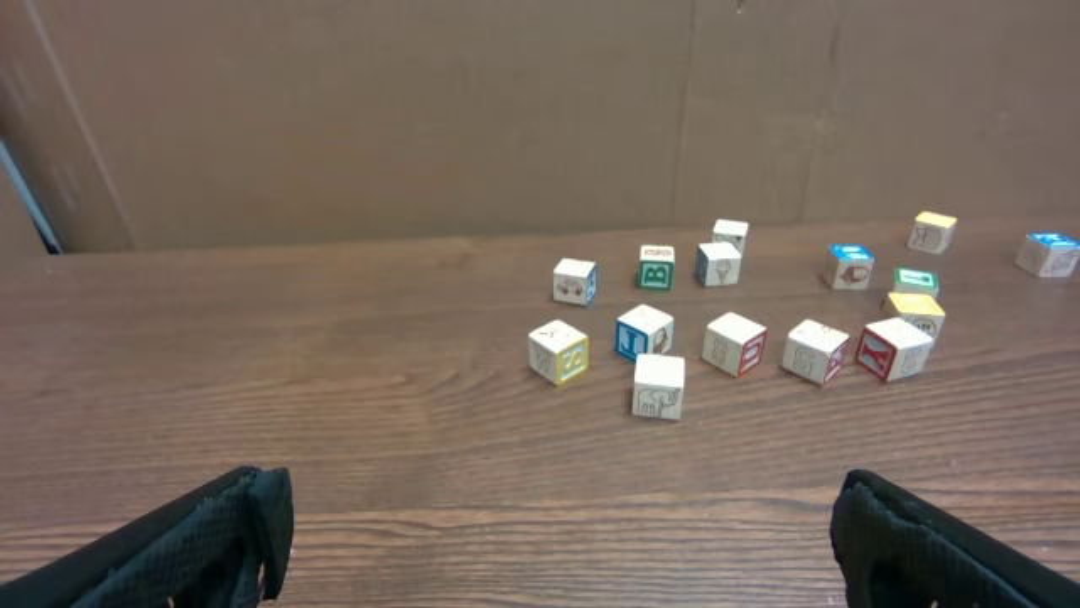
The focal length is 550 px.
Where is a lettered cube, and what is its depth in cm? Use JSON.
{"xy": [815, 348], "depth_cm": 36.5}
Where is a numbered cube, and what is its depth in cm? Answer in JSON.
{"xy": [557, 340], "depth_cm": 38.1}
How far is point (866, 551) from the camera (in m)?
0.084
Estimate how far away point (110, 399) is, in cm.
38.7
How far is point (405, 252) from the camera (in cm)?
58.6
